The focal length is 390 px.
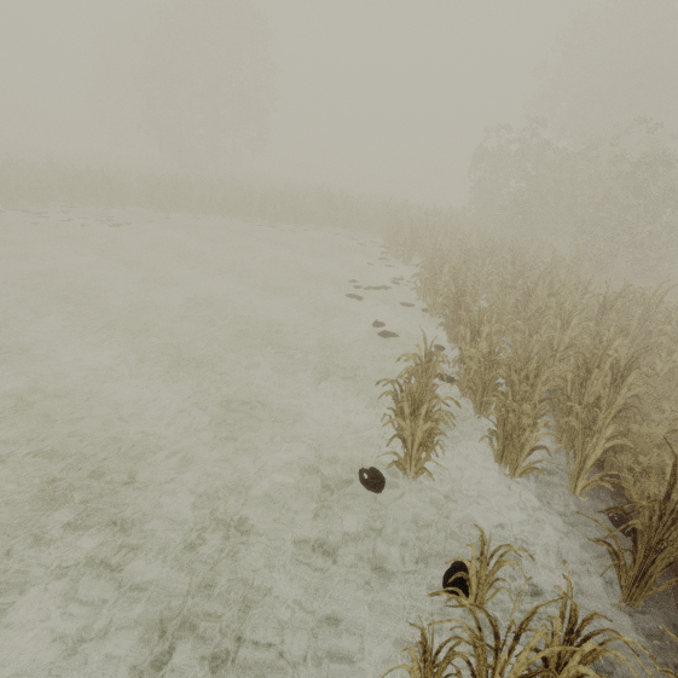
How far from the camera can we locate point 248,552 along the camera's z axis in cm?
470

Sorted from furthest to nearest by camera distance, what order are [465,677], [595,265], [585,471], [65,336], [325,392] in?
[595,265] > [65,336] > [325,392] > [585,471] > [465,677]

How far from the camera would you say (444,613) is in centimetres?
400

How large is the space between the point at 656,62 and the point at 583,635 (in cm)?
3275

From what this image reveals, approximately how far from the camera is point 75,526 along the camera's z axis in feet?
16.0

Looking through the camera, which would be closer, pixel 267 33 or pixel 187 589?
pixel 187 589

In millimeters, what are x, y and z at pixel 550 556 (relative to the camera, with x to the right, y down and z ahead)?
(2617, 2693, 4591)

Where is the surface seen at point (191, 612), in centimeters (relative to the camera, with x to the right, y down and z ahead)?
(-157, 293, 404)

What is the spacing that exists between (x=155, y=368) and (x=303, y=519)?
499 cm

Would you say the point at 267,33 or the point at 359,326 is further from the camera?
the point at 267,33

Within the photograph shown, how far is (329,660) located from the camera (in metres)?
3.64

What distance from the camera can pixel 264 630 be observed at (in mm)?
3916

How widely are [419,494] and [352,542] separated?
126 centimetres

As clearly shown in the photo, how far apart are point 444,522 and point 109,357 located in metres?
7.58

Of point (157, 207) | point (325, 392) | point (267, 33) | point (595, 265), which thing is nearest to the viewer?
point (325, 392)

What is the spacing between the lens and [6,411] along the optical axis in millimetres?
6701

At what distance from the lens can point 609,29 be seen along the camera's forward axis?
25831mm

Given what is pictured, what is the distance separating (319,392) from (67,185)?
20.5 meters

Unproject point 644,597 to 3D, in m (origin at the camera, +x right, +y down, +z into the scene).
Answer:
(3.20, 2.71, 3.84)

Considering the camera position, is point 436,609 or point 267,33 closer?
point 436,609

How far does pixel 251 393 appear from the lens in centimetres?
777

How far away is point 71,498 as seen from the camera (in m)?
5.24
